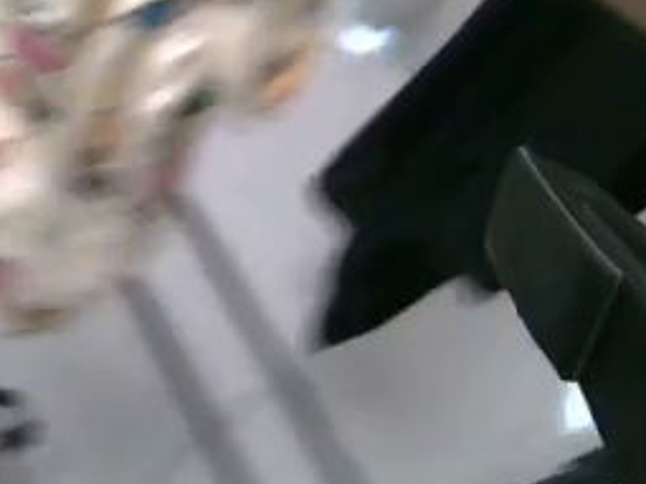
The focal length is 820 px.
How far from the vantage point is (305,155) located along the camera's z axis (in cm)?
146.0

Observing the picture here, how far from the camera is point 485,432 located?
133.3 centimetres

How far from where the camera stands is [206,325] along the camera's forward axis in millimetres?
1210

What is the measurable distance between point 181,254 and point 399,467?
43.8cm

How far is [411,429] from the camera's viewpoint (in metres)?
1.280

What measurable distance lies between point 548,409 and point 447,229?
79.5 centimetres

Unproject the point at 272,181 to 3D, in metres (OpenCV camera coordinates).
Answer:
(-0.091, -0.104, 1.402)

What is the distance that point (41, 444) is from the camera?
3.361 feet

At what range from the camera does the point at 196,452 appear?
111.1cm

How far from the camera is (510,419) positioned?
1363 millimetres

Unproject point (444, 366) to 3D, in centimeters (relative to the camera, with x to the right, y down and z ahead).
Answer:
(17.6, 19.1, 136.6)

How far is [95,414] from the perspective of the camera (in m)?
1.071

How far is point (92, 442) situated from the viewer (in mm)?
1051

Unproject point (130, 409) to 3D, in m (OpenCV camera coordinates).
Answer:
(-0.262, 0.227, 1.096)

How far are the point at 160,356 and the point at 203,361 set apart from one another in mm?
64

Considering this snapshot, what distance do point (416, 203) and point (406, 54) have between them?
1015 millimetres
